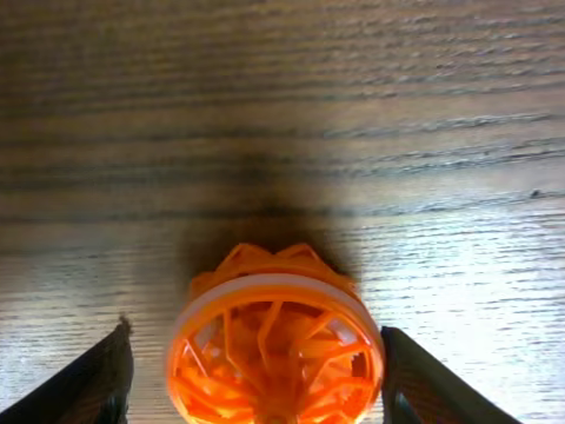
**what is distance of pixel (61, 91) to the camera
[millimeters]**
About 85 mm.

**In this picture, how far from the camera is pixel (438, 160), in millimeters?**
About 96 mm.

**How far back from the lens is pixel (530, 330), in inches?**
About 4.5 in.

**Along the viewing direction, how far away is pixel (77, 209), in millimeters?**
About 96 mm.

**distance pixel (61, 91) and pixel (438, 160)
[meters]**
About 0.092 m.

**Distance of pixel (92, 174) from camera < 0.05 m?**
No.

